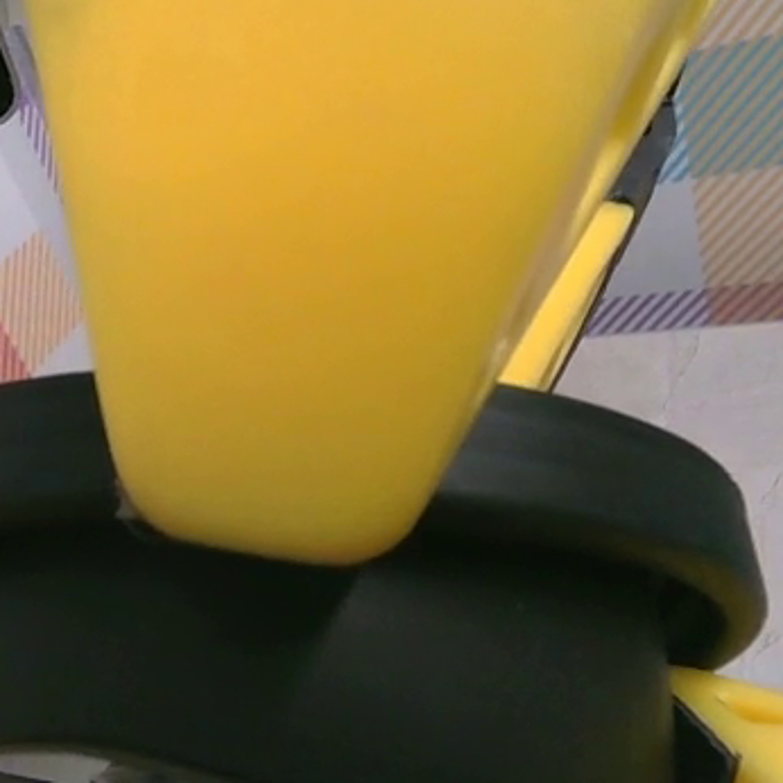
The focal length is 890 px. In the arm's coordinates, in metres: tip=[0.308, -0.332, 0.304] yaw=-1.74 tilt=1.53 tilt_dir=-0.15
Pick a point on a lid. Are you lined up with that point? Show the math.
Lid: at (281, 698)
Going straight down, the gripper lands at: (275, 719)
Offset right in the picture ≈ 0.009 m
Offset up in the picture ≈ -0.020 m, ignoring height (the point only appears above the landing spot because of the viewpoint)
Picture right, in the arm's axes = (cos(yaw), sin(yaw)) = (cos(-1.74), sin(-1.74)) = (-0.168, -0.986)
Picture up, in the arm's axes = (-sin(yaw), cos(yaw)) = (0.986, -0.168)
Move = offset right × picture right + offset up × picture up = 0.009 × (-0.168, -0.986) + (-0.020) × (0.986, -0.168) = (-0.021, -0.006) m
Target = tip + move = (0.308, -0.332) + (-0.021, -0.006) = (0.287, -0.338) m
Length of the move = √((-0.021)² + (-0.006)²) = 0.022 m
Lined up (within 0.02 m)? 0.022 ≥ 0.02, so no
